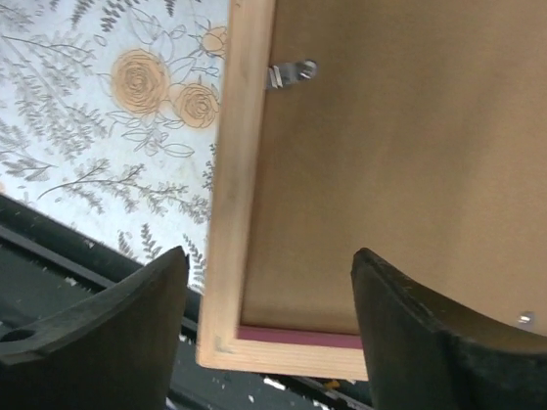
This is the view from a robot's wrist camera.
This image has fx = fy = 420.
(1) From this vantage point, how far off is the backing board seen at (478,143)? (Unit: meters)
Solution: Roughly 0.220 meters.
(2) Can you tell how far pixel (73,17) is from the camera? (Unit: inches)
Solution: 10.4 inches.
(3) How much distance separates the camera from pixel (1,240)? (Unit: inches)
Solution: The camera is 12.3 inches from pixel (1,240).
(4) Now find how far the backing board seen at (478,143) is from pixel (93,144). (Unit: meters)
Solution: Looks like 0.234 meters.
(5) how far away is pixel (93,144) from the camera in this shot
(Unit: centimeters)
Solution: 27.9 centimeters or so.
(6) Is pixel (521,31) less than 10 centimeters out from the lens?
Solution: No.
